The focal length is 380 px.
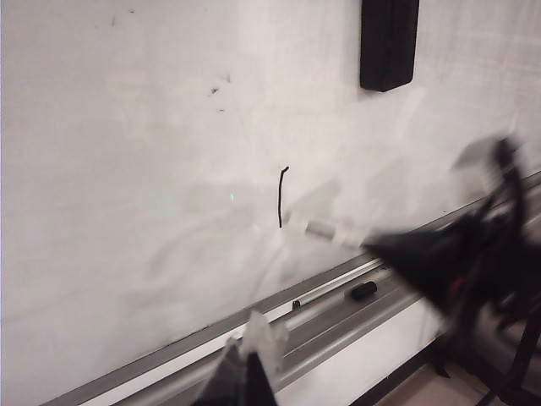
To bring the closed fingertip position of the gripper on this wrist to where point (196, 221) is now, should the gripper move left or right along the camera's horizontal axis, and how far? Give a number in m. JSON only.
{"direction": "left", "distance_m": 0.049}

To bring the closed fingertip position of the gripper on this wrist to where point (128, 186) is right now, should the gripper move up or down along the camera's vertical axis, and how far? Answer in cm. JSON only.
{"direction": "up", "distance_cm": 9.8}

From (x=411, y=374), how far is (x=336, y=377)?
19.72 inches

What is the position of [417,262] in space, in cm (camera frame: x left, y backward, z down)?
(-10.6, -28.9, 4.4)

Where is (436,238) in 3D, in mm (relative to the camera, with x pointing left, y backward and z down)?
(-121, -290, 26)

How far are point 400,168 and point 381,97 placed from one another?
0.358ft

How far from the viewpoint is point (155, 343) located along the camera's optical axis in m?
0.347

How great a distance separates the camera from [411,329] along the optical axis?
4.660 ft

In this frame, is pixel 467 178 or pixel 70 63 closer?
pixel 70 63

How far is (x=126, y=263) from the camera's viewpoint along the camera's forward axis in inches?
11.74

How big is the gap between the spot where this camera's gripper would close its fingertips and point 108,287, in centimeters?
13.8

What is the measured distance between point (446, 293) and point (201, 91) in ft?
0.752

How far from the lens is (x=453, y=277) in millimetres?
267

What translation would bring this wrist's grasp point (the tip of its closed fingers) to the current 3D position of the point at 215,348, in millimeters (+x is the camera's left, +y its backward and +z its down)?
(43, -170, 60)

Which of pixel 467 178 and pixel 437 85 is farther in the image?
pixel 467 178

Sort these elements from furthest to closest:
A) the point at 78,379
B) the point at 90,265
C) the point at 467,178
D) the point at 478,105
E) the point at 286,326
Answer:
1. the point at 467,178
2. the point at 478,105
3. the point at 286,326
4. the point at 78,379
5. the point at 90,265

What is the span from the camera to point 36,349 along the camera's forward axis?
0.922ft

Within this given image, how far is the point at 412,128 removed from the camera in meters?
0.464

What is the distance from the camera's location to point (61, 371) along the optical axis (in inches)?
11.80

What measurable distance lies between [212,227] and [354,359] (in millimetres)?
1063

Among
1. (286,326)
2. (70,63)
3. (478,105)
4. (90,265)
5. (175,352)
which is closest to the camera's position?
(70,63)

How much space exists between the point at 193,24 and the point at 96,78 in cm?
7.4

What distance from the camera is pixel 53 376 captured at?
11.70 inches

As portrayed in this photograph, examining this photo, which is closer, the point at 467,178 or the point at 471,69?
the point at 471,69

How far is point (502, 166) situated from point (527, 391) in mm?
1471

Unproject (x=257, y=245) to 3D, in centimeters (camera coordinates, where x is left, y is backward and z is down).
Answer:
(1.9, -37.8, 4.1)

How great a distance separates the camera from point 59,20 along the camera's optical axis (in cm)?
21.5
